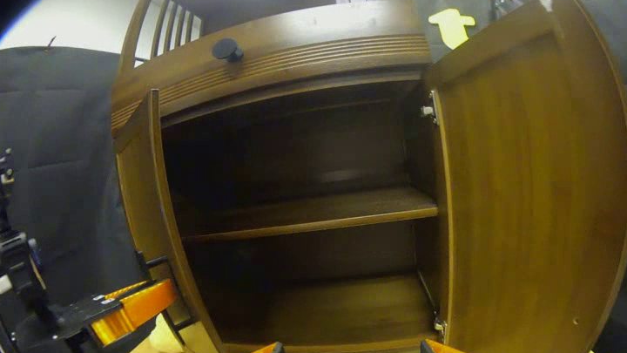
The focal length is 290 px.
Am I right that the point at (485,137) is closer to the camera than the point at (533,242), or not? Nope.
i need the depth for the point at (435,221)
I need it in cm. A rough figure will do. Roughly 40 cm.
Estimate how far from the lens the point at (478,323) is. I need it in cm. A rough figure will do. Roughly 25 cm.
